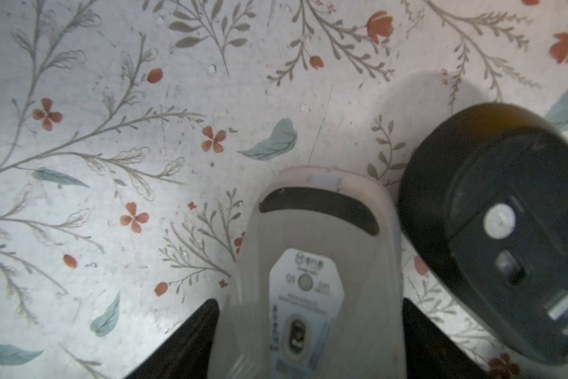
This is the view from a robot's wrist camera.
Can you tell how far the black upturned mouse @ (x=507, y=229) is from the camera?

66 millimeters.

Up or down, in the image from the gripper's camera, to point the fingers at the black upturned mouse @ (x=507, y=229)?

Up.

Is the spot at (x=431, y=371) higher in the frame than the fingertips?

No.

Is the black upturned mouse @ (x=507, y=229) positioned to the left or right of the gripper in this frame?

Right.

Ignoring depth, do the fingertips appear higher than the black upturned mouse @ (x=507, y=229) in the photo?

No.

